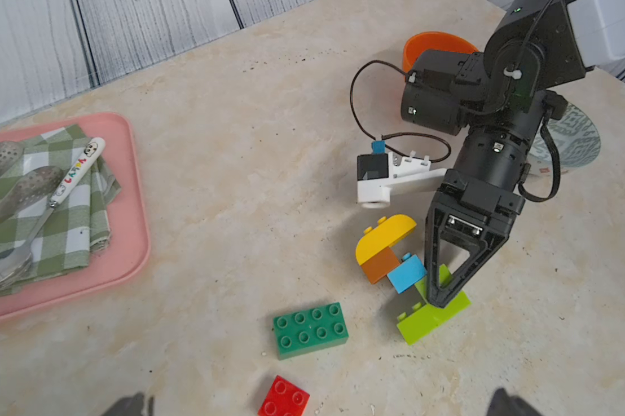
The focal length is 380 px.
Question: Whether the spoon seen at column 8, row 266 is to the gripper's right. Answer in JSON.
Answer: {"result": false}

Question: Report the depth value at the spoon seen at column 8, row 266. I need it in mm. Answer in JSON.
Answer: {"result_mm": 330}

